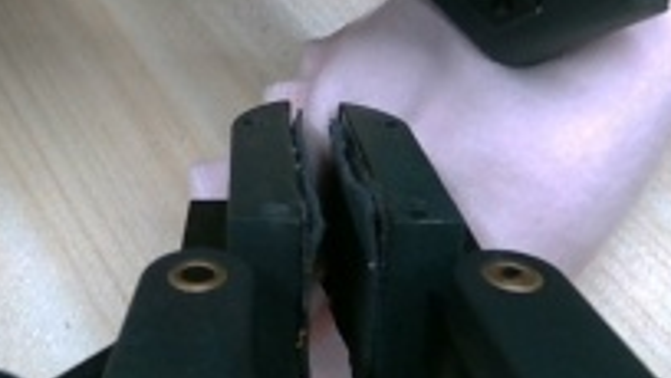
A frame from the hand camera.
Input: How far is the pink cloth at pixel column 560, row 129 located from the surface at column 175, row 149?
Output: about 2.7 inches
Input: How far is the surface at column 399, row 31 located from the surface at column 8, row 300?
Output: about 3.3 inches
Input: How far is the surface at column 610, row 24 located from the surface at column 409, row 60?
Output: about 1.1 inches
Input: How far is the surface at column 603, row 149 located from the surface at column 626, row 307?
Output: about 1.2 inches
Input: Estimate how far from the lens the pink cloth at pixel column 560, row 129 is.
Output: about 4.3 inches
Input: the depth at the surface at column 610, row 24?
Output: about 4.1 inches
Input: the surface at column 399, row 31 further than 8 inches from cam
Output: no
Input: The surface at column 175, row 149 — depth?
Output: about 5.4 inches
